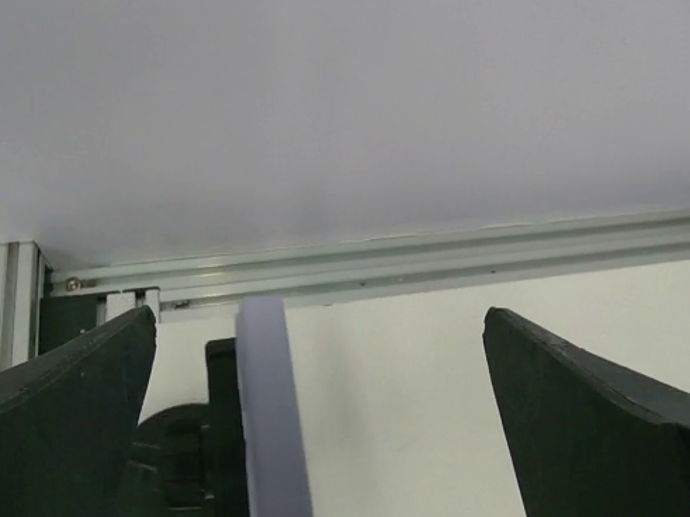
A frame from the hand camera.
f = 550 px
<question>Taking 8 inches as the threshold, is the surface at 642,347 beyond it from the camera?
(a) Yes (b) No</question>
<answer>(a)</answer>
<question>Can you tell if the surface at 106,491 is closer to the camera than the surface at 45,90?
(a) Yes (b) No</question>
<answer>(a)</answer>
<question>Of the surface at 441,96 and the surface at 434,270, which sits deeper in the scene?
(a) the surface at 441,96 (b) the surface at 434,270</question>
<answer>(b)</answer>
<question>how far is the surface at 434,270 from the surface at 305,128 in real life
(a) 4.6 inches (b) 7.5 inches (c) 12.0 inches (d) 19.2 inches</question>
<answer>(b)</answer>
